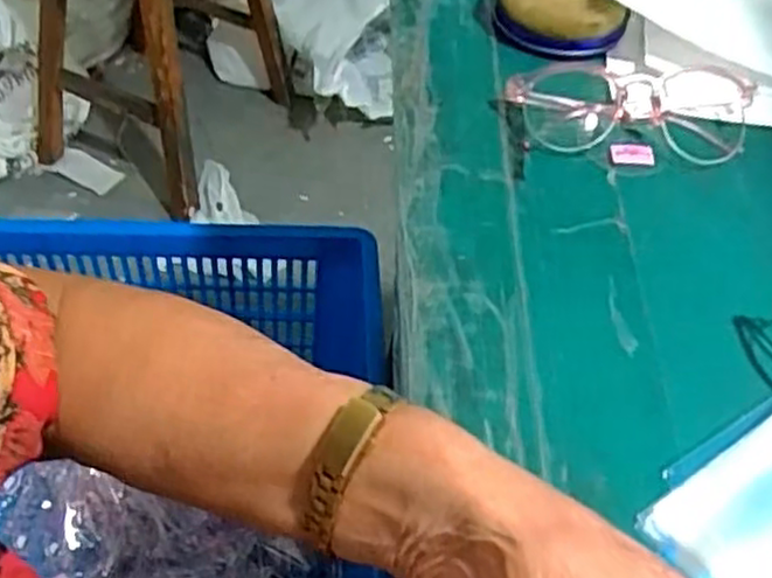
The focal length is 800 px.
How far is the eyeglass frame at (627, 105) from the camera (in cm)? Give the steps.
Endpoints: (502, 106), (750, 111)
Physical size ≈ 12.5 cm
Size in pixels = √((750 − 502)² + (111 − 106)²) = 248 px
Depth = focal length × physical size / size in pixels = 800 × 12.5 / 248 = 40.3 cm
